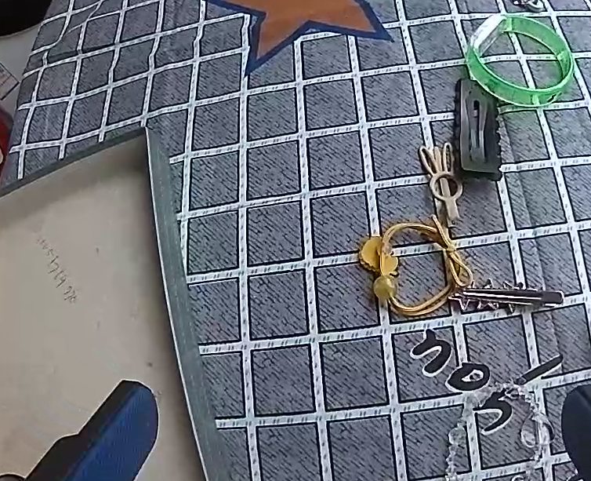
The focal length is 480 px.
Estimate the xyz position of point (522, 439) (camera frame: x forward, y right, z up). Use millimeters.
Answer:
(221, 118, -106)

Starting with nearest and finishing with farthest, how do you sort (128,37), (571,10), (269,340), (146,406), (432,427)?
(146,406) < (432,427) < (269,340) < (571,10) < (128,37)

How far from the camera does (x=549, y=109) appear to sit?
284 mm

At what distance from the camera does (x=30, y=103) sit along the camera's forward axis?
374mm

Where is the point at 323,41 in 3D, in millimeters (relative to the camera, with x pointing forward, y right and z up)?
(337, 18, 147)

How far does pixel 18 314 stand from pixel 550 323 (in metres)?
0.35

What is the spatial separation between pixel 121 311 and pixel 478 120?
0.845ft

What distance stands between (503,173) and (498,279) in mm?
68

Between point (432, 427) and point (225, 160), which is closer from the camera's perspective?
point (432, 427)

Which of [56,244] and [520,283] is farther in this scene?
[56,244]

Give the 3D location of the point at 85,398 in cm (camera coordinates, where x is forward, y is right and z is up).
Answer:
(27.8, -13.7, -9.9)

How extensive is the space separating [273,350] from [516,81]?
0.778 ft

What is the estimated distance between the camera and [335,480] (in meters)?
0.24

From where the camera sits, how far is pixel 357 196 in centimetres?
29.0

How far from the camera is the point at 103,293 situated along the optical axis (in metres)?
0.30

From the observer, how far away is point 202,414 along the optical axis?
0.24 metres

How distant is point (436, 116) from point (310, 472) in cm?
23.1

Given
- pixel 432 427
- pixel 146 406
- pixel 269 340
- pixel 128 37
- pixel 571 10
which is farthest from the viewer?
pixel 128 37

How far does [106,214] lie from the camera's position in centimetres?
31.8

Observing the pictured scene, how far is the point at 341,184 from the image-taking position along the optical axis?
295mm

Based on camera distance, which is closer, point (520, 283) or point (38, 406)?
point (520, 283)

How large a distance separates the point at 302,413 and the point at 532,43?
299 millimetres

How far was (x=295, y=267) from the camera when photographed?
0.928 feet
